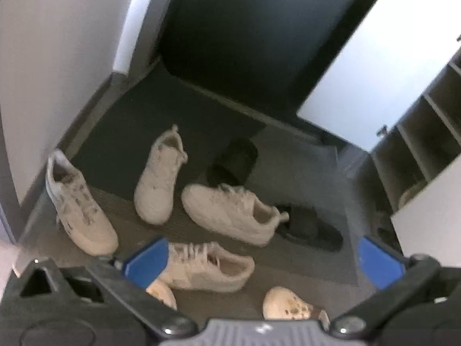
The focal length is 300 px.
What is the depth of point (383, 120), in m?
1.142
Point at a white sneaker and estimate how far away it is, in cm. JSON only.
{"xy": [86, 224], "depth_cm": 55.7}
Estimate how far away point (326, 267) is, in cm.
91.5
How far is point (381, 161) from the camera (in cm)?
121.4
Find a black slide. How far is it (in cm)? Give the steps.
Position in the image: (304, 228)
Edge pixels: (305, 245), (313, 208)
Size in pixels = √((313 - 305)² + (245 - 208)²) = 38 px
Physical size ≈ 12.3 cm
Depth = focal length × physical size / size in pixels = 300 × 12.3 / 38 = 97.1 cm
